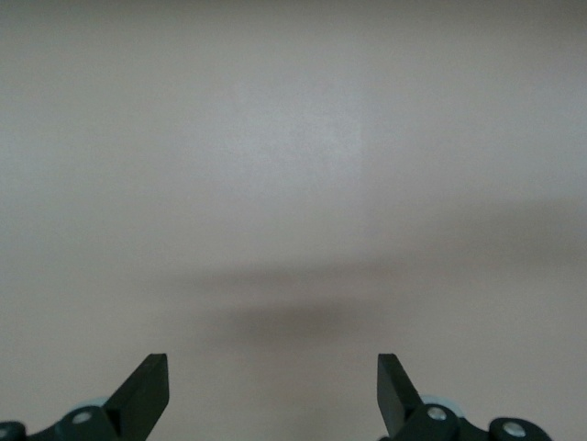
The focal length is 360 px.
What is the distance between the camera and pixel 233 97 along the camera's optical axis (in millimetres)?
532

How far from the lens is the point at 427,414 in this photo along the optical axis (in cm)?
10.4

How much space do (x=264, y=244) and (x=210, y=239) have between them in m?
0.085

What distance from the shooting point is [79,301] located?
0.562 m

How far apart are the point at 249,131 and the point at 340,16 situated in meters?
0.216

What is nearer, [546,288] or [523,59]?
[523,59]

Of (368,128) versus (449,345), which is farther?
(449,345)

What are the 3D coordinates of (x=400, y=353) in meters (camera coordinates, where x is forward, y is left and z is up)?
(0.579, -0.170, -0.210)

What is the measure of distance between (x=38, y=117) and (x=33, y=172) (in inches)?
3.28

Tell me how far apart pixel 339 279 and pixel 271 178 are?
0.192 metres

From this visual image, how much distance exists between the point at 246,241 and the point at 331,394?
0.953 ft

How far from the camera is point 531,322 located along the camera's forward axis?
1.892 feet

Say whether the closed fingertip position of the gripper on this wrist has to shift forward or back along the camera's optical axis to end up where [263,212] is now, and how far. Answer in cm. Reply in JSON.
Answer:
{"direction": "forward", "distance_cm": 38.9}

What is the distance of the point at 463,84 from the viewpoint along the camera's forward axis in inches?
21.07

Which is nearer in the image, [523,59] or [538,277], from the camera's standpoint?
[523,59]

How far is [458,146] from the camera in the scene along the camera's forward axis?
0.545m

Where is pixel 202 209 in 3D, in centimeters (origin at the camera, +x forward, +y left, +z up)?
(55.1, 14.6, 2.3)

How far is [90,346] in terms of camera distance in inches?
22.42

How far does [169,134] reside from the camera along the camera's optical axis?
537mm

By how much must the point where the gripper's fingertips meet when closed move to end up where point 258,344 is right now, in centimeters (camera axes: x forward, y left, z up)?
(41.1, 5.2, -13.1)

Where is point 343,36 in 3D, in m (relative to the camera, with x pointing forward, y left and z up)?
(0.525, -0.070, 0.279)

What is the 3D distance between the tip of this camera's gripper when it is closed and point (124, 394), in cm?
6.6

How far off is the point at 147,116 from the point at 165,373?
0.475 meters

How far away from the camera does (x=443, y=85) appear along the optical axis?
0.535 meters

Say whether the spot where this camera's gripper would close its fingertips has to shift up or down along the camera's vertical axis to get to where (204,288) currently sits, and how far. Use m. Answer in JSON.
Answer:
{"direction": "down", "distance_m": 0.038}
